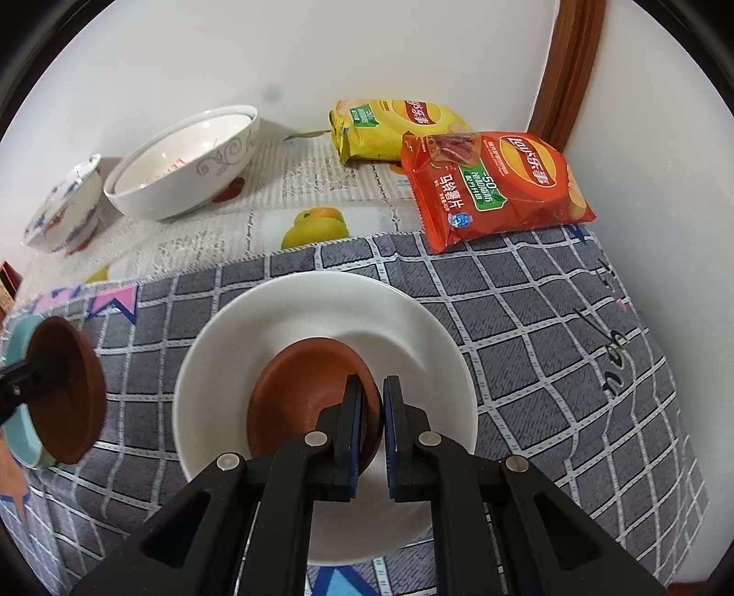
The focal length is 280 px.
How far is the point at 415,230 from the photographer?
0.733 ft

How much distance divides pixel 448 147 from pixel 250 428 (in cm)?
23.4

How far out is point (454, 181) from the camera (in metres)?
0.190

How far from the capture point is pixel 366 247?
0.205m

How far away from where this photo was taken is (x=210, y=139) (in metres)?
0.275

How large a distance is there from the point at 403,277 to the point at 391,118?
19.7 cm

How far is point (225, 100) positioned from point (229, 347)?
1.185 feet

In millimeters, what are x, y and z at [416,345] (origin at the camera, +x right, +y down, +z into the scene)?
(19, 15, 124)

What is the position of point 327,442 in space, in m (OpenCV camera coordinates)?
(-0.013, 0.038, 0.076)

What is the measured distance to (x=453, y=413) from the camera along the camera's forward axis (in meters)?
0.104

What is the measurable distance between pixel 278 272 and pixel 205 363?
10.2cm

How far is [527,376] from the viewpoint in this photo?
160mm

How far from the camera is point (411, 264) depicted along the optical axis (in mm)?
204

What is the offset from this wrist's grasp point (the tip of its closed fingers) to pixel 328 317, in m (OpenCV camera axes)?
(-0.022, -0.034, 0.006)

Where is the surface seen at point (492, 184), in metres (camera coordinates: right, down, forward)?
(0.095, -0.101, 0.193)

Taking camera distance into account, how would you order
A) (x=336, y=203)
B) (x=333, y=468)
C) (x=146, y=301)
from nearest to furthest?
(x=333, y=468) < (x=146, y=301) < (x=336, y=203)

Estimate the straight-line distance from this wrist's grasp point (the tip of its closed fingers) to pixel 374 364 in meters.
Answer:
0.014

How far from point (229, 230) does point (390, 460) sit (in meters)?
0.221

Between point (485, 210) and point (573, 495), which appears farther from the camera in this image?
point (485, 210)

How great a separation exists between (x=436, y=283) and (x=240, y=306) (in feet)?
0.438

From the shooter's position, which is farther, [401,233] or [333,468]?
[401,233]

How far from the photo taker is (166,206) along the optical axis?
198mm

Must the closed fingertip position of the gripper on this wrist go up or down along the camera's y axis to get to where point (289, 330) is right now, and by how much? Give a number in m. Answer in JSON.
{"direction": "up", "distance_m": 0.028}

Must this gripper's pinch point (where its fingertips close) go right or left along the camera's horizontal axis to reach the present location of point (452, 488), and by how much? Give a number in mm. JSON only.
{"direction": "right", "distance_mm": 19}

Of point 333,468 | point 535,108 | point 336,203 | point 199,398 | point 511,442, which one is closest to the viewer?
point 333,468

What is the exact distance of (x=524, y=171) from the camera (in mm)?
200

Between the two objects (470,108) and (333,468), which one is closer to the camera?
(333,468)
